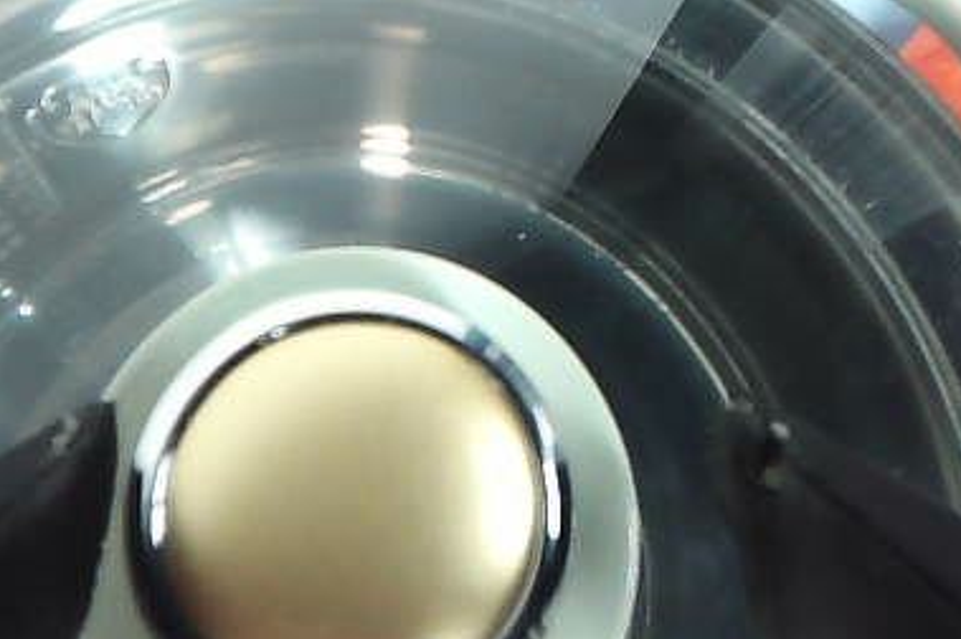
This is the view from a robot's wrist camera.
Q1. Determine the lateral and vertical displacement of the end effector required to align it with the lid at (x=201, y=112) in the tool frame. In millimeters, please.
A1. 41 to the left / 12 up

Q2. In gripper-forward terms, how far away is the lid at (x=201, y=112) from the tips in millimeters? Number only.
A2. 93

